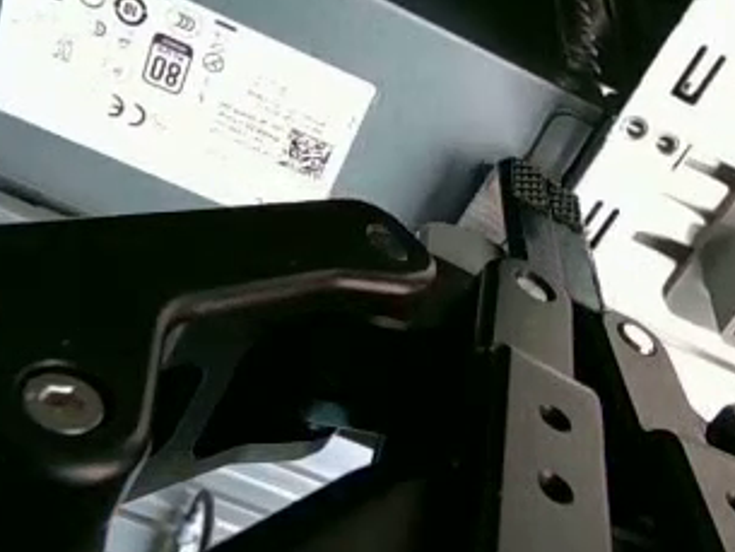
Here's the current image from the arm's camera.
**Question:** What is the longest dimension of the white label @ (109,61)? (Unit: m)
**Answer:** 0.077m

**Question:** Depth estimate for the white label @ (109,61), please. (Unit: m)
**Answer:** 0.203m

